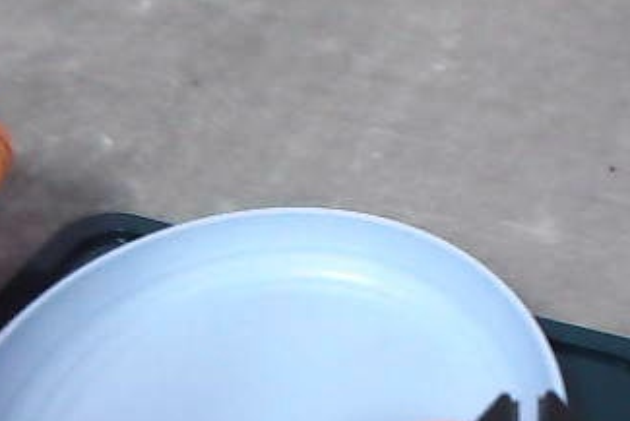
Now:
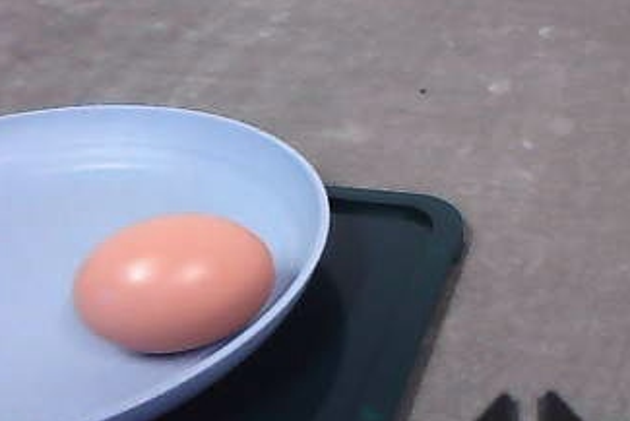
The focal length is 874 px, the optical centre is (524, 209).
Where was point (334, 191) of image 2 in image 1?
[548, 330]
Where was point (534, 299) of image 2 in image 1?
out of view
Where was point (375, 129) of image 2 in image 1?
[570, 223]
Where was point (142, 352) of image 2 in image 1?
out of view
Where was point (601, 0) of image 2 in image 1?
out of view
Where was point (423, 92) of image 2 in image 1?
[614, 171]
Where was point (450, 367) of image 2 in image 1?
out of view
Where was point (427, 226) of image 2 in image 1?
out of view
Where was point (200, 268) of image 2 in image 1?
out of view
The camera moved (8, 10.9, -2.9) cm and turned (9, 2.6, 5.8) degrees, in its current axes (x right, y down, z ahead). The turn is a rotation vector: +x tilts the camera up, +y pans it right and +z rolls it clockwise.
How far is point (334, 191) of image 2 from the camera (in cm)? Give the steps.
In image 1: (548, 330)
Lens distortion: small
Without the rotation = (548, 330) rotated by (-9, -2.6, -5.8) degrees = (528, 473)
Disparity in y = 473 − 191 = 282 px
Pixels from centre = 473 − 209 = 264 px
Depth = (focal length × move down − pixels from centre × move ahead) ÷ disparity = (874 × 10.9 − 264 × (-2.9)) ÷ 282 = (9526.6 − (-765.6)) ÷ 282 = 10292.2 ÷ 282 = 36.5 cm
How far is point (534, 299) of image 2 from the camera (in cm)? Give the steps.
In image 1: out of view, so can't triangulate
Depth by eye ≈ 32.5 cm
